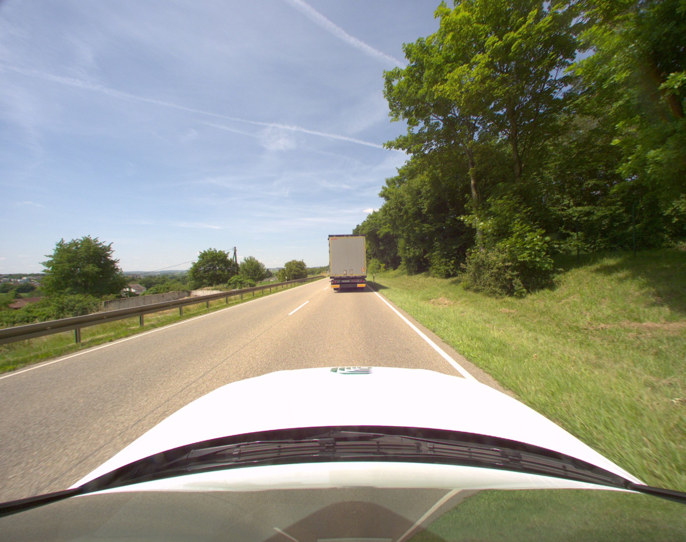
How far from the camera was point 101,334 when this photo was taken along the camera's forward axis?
8.53 meters

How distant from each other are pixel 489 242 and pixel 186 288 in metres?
53.5

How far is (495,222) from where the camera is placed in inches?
475

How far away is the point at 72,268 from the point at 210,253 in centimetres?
2051

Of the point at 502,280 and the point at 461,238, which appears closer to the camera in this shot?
the point at 502,280

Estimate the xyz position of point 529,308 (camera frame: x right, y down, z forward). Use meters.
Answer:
(6.21, 1.30, 8.76)

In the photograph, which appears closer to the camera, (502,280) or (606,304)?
(606,304)

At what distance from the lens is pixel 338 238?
56.1 feet

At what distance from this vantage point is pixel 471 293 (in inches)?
541

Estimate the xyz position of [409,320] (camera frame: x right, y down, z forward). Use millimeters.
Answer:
(1862, 1512, 7721)

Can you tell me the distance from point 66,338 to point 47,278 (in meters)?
54.8

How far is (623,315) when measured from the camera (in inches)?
260

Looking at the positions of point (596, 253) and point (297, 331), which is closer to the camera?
point (297, 331)

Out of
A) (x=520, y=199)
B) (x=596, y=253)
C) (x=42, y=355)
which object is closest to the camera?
(x=42, y=355)

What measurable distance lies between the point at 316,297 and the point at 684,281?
13790mm

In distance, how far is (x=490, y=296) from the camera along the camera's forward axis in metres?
12.2

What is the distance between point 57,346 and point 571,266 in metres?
19.3

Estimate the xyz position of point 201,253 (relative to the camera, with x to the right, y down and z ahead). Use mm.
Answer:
(-27110, -2841, 47639)

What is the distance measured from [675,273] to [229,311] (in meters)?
15.7

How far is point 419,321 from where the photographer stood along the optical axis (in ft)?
24.1

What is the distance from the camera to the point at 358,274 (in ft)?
56.3

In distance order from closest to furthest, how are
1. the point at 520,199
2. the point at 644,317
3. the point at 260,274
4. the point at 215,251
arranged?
the point at 644,317
the point at 520,199
the point at 215,251
the point at 260,274

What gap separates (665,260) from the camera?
9191mm
